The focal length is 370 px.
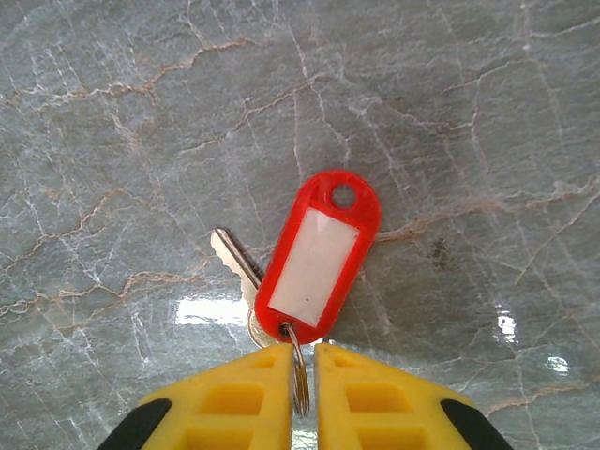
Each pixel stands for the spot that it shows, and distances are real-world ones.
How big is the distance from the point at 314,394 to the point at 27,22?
13.1 centimetres

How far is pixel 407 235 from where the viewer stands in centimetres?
9.0

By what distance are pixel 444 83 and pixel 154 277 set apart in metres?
0.094

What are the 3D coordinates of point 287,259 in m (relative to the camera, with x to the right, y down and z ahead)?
(-0.004, 0.010, 0.095)

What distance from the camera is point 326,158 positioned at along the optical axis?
8.9 cm

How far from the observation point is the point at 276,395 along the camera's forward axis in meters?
0.065

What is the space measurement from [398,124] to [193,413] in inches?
2.80

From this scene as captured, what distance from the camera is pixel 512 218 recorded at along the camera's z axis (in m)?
0.083

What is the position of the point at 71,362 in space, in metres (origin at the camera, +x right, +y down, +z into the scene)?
(-0.081, 0.049, 0.127)

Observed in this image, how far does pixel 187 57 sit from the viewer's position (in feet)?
0.297

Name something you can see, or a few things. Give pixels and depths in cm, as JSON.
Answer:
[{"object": "grey table", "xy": [469, 112], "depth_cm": 8.0}, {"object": "red-tagged key", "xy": [317, 255], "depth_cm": 9.3}]

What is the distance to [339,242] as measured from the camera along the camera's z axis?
0.300 ft

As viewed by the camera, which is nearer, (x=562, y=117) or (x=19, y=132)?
(x=562, y=117)

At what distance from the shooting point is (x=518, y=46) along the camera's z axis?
74 mm

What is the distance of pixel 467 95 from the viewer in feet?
0.259

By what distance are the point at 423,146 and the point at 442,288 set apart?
35mm

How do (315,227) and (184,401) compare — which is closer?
(184,401)

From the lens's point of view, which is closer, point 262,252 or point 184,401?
point 184,401
